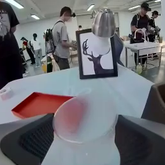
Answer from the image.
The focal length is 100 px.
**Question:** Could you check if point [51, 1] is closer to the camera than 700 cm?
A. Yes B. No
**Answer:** A

